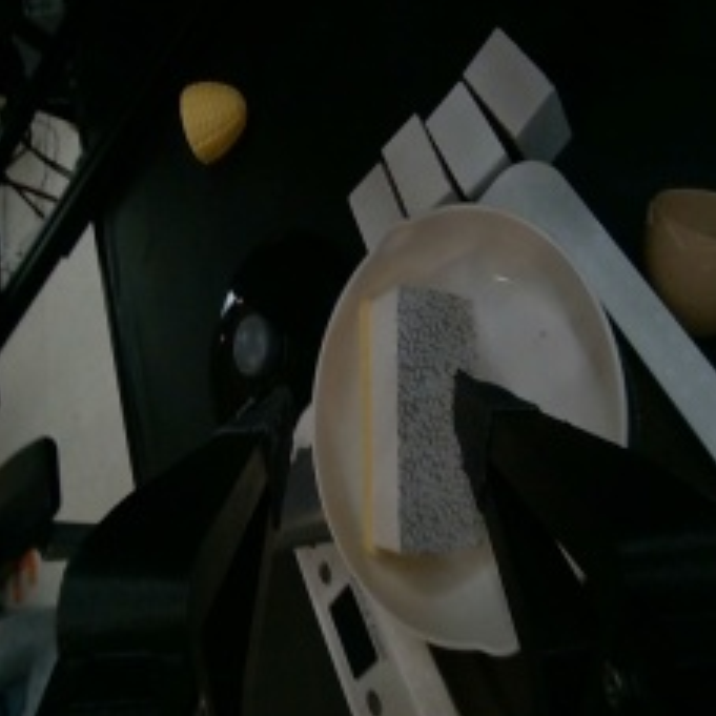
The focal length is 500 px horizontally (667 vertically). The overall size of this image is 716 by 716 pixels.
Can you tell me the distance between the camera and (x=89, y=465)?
1.670 m

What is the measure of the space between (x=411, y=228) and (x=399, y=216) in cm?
2.7

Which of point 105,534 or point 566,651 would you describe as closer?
point 105,534

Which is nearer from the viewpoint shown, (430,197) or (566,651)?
(566,651)

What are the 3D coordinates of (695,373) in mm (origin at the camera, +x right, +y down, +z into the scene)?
(113, 4, 166)

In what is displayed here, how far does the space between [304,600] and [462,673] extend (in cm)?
10.0

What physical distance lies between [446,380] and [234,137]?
228mm

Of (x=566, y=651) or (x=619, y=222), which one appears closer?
(x=566, y=651)

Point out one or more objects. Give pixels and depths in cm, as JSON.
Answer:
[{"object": "lid", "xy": [250, 339], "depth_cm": 28.8}, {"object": "grey sponge", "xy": [424, 417], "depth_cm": 18.1}, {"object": "white plate", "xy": [525, 291], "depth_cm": 18.9}]

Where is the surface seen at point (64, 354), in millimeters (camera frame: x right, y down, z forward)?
(-1125, -9, 1867)

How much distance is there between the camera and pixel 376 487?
18.8 cm

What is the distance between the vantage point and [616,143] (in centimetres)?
21.0

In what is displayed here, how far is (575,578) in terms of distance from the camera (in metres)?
0.111

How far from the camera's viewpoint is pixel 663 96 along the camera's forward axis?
0.202m

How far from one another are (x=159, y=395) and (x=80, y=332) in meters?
1.714

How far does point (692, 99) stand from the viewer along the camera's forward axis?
0.645 ft

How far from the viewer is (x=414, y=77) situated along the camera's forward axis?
0.272 meters

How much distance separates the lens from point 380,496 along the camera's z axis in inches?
7.31
